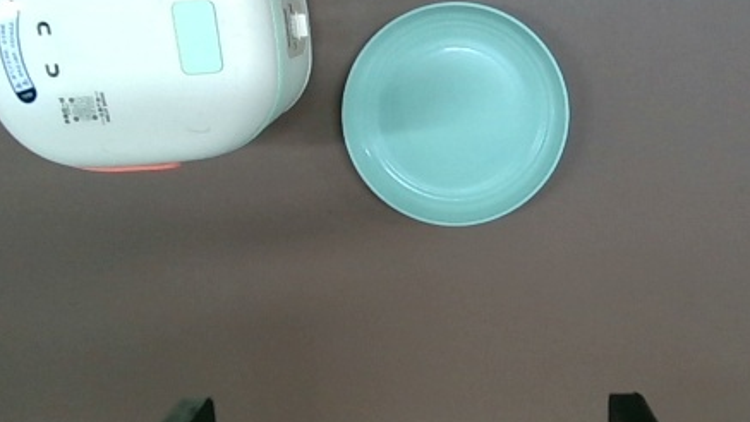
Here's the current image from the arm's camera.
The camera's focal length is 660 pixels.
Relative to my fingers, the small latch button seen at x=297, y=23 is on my left.
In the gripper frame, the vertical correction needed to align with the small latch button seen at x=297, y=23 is eleven centimetres up.
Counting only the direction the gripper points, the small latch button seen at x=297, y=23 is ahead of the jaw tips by thirty-six centimetres.
